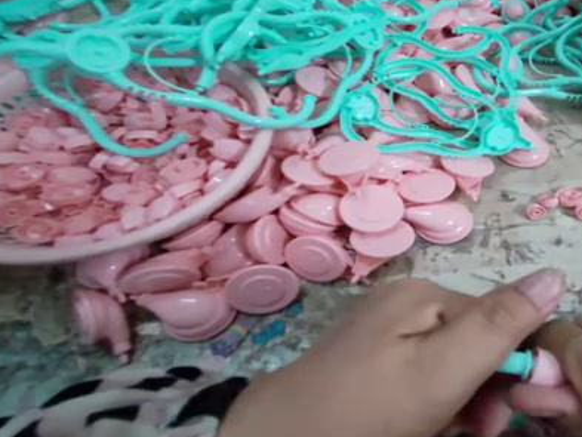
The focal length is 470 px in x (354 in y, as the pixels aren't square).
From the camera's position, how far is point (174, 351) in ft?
1.260

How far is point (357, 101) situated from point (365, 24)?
3.47 inches

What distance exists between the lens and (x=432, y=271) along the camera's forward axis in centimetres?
35.2

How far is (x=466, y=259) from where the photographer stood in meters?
0.350

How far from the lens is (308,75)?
40.9cm

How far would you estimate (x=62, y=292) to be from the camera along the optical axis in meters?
0.426

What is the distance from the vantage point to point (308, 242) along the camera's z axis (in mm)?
353

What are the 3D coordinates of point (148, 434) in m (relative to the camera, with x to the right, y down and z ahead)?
(-0.036, 0.082, 0.183)

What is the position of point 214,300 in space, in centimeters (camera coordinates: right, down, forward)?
(-4.3, 6.9, 37.0)

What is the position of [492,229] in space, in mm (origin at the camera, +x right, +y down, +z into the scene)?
(155, 16, 352)

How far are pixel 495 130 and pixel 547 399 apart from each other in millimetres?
283

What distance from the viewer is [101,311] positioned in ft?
1.232

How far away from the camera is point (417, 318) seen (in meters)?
0.163

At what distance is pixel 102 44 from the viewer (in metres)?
0.314
